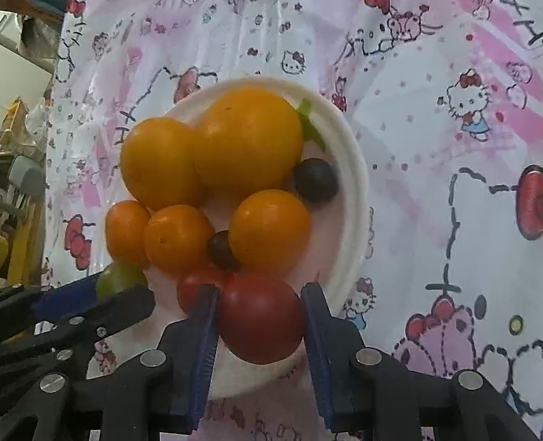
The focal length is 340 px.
**Range to the spot at pixel (294, 229)?**
15.4 cm.

**depth of the spot at pixel (120, 323)**
15.3 cm.

**Compute the norm of the vector from the spot at pixel (24, 254) to the spot at pixel (120, 323).**
138.7 cm.

**Estimate depth: the spot at pixel (42, 64).**
196.7 cm.

**Report the point-to-point distance between the spot at pixel (484, 315) and the spot at pixel (474, 326).**
0.6 cm.

**Figure out whether the spot at pixel (390, 190) or the spot at pixel (24, 254) is nearer the camera.**
The spot at pixel (390, 190).

**I'd like to know the distance between the spot at pixel (294, 229) and the spot at pixel (390, 190).**
5.0 cm.

